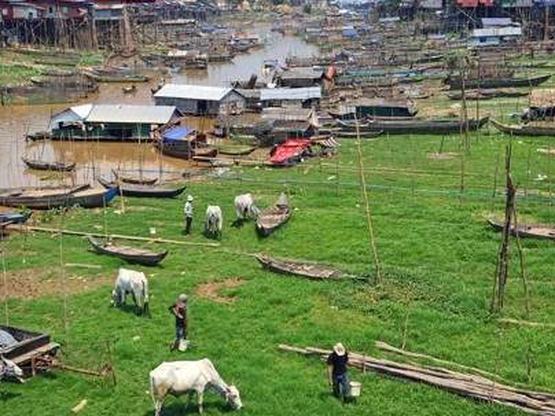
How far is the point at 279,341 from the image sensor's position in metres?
15.4

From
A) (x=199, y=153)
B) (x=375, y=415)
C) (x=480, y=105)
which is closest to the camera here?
(x=375, y=415)

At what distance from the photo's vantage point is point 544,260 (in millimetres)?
19552

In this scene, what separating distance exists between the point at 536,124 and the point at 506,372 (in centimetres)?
2719

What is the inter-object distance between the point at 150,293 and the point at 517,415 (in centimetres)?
967

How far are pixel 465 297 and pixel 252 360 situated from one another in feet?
18.8

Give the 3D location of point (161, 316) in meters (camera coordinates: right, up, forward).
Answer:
(-2.84, -2.66, 16.83)

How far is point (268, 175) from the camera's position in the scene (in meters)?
33.0

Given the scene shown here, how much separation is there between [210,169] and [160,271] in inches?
630

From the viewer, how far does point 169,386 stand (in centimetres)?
1222

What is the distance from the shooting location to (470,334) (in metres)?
15.6

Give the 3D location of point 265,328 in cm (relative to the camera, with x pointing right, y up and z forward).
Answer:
(-27, -277, 1595)

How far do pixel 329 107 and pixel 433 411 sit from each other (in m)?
40.0

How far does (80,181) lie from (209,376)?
24.4 m

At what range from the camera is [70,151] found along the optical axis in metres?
42.3

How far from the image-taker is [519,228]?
21.6m

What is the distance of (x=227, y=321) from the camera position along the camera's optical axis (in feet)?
53.7

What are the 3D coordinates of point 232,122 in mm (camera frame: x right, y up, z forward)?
(-2903, 5480, 45077)

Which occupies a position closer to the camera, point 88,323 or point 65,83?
point 88,323

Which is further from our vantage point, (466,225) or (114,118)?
(114,118)

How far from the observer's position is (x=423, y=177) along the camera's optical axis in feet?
99.2

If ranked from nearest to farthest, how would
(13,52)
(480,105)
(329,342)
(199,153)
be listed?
(329,342) < (199,153) < (480,105) < (13,52)
